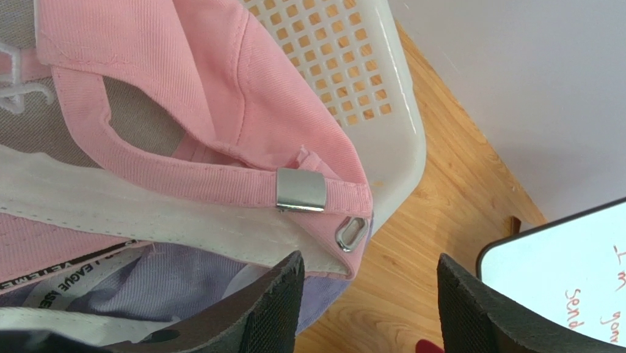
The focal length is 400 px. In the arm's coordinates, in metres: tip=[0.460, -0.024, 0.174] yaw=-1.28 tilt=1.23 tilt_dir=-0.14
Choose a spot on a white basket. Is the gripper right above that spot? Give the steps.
White basket: at (329, 23)
Spot straight below the gripper: (175, 263)
Offset right in the image ≈ 0.055 m
Offset up in the image ≈ 0.164 m
Image right, in the arm's axes = (cos(yaw), sin(yaw)) = (cos(-1.28), sin(-1.28)) = (0.287, -0.958)
Image up, in the arm's axes = (-sin(yaw), cos(yaw)) = (0.958, 0.287)
Move = offset right * image right + offset up * image up = 0.055 * (0.287, -0.958) + 0.164 * (0.958, 0.287) = (0.173, -0.006) m
New position = tip + move = (0.460, -0.024) + (0.173, -0.006) = (0.633, -0.030) m
Distance to move = sqrt(0.173^2 + (-0.006)^2) = 0.173 m
Lined up (within 0.02 m)? 0.173 >= 0.02, so no
